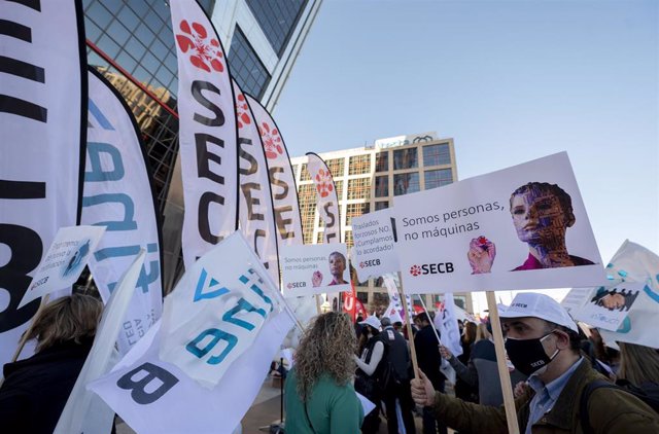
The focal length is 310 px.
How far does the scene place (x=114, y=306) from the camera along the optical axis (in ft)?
5.33

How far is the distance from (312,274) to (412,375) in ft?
7.50

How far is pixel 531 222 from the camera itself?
1.81 metres

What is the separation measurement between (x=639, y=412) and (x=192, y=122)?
475cm

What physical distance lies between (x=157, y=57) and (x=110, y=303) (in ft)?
52.0

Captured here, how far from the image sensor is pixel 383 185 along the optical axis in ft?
167

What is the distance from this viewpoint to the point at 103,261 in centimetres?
312

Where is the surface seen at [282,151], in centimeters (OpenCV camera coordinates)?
(-119, -166, 777)

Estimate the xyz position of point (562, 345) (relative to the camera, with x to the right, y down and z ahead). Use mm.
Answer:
(1380, 759, 1807)

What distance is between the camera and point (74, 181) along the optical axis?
2.78m

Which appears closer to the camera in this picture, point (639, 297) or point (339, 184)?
point (639, 297)

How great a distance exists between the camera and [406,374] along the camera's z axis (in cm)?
453

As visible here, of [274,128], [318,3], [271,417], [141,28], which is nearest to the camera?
[271,417]

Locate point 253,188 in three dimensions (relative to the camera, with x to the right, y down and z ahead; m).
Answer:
(-1.48, -0.55, 5.97)

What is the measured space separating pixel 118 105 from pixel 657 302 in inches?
233

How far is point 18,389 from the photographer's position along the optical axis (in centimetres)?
142

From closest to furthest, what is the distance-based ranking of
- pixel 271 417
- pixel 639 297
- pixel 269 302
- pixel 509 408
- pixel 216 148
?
1. pixel 509 408
2. pixel 269 302
3. pixel 639 297
4. pixel 216 148
5. pixel 271 417

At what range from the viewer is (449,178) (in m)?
46.0

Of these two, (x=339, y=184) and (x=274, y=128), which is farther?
(x=339, y=184)

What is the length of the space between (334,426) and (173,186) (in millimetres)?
15426

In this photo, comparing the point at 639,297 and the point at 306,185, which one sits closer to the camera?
the point at 639,297

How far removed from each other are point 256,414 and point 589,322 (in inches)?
217

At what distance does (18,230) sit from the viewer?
2430 mm
